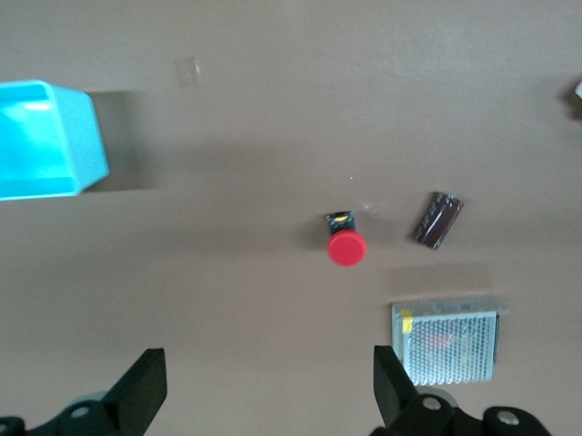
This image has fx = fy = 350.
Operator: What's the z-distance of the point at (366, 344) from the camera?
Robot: ~0.472 m
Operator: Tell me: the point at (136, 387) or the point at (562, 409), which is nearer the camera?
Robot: The point at (136, 387)
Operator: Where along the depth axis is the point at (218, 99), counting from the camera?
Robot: ~0.382 m
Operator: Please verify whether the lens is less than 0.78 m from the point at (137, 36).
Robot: Yep
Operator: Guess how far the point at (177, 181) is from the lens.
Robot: ~0.412 m
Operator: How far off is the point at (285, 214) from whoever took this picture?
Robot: ~0.420 m
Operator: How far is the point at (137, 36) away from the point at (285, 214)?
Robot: ~0.246 m
